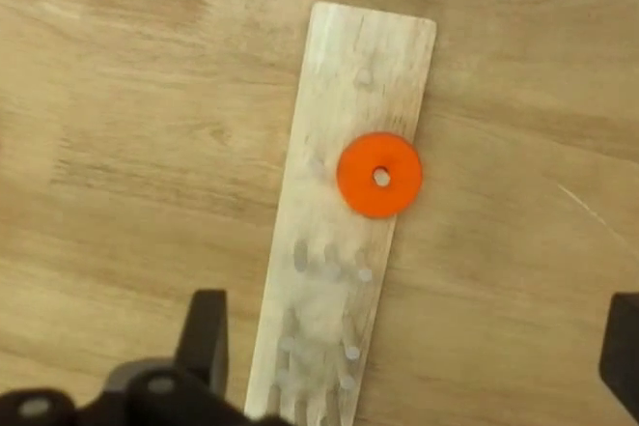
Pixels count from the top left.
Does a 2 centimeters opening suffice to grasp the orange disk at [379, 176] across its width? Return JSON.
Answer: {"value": false}
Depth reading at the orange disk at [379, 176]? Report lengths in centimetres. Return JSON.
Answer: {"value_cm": 30.9}
